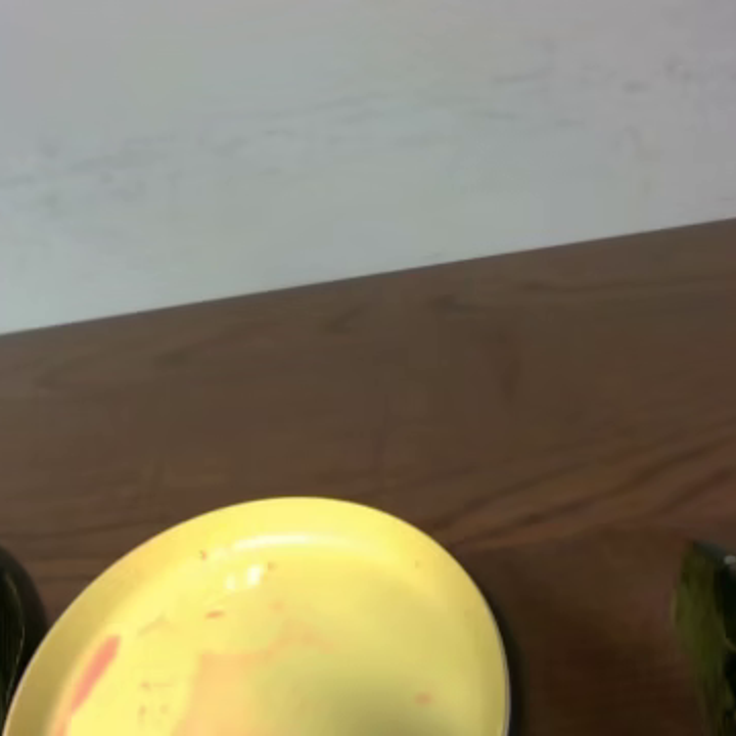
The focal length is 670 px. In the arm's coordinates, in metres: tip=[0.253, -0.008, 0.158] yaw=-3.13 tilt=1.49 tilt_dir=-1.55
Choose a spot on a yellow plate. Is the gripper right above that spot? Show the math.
Yellow plate: pixel (272, 626)
Spot straight below the gripper: below the picture
Offset right in the picture ≈ -0.052 m
Offset up in the picture ≈ 0.138 m
Picture right, in the arm's axes = (cos(yaw), sin(yaw)) = (cos(-3.13), sin(-3.13)) = (-1.000, -0.012)
Picture up, in the arm's axes = (-sin(yaw), cos(yaw)) = (0.012, -1.000)
Move = offset right × picture right + offset up × picture up = -0.052 × (-1.000, -0.012) + 0.138 × (0.012, -1.000) = (0.054, -0.137) m
Target = tip + move = (0.253, -0.008) + (0.054, -0.137) = (0.307, -0.145) m
Length of the move = √(0.054² + (-0.137)²) = 0.147 m
Lined up (within 0.02 m)? 0.147 ≥ 0.02, so no
